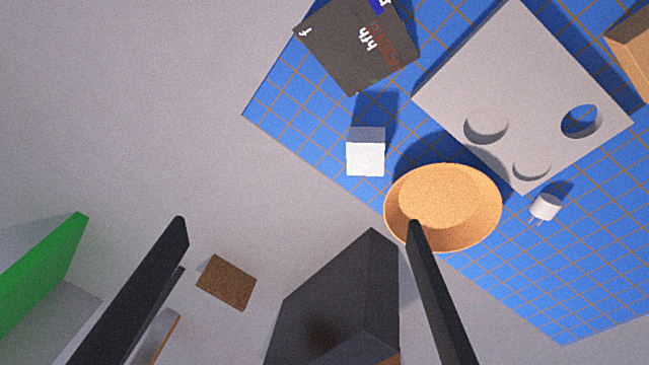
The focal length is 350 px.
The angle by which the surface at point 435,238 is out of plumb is 34 deg.
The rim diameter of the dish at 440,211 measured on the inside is 14.6 centimetres.
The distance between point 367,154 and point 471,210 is 18.2 centimetres.
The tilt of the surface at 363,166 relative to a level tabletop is 0 deg.
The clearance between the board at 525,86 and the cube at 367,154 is 5.0 centimetres.
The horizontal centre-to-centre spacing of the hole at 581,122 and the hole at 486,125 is 9.9 centimetres.
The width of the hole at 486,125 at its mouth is 5.0 centimetres.
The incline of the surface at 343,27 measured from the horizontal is 25 deg.
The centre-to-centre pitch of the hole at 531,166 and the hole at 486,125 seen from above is 8.1 centimetres.
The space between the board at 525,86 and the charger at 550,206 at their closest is 1.7 centimetres.
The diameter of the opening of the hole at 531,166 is 4.4 centimetres.
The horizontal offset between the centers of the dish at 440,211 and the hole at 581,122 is 18.4 centimetres.
